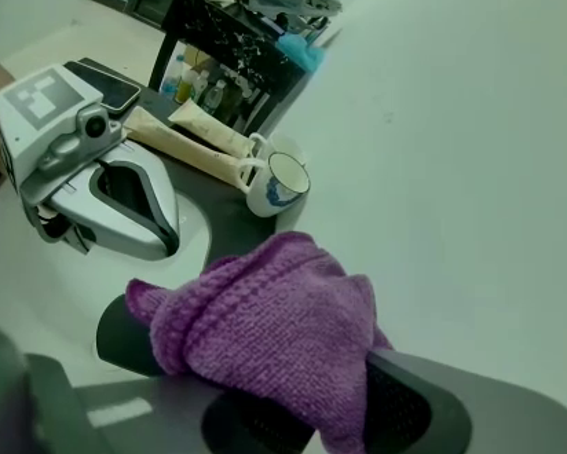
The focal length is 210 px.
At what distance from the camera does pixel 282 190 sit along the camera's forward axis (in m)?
0.304

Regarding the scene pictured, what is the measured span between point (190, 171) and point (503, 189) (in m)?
0.396

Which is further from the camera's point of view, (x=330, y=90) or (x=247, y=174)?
(x=330, y=90)

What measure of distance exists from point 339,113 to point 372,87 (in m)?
0.077

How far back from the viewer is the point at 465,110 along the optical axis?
0.137 meters

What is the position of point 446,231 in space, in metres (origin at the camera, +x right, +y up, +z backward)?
(0.122, -0.003, -0.126)

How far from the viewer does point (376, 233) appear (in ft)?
0.614

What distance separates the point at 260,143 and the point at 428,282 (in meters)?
0.343

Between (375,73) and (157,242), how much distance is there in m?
0.411

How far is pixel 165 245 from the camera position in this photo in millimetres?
152

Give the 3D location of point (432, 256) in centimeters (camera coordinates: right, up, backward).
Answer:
(11.2, -2.2, -13.0)

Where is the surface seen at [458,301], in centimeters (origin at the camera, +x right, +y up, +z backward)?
(11.5, -5.1, -10.2)

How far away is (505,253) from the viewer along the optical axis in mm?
84

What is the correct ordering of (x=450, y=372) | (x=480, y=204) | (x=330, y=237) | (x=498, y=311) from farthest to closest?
(x=330, y=237), (x=480, y=204), (x=498, y=311), (x=450, y=372)

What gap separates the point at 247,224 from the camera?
1.155 feet

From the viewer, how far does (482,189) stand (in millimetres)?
109

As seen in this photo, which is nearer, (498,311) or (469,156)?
(498,311)

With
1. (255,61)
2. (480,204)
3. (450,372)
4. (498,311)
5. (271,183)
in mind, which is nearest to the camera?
(450,372)

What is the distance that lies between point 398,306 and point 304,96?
0.650 metres

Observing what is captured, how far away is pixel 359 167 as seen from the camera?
9.64 inches

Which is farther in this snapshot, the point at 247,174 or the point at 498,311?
the point at 247,174

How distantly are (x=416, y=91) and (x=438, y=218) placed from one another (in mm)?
186

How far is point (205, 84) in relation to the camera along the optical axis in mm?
832
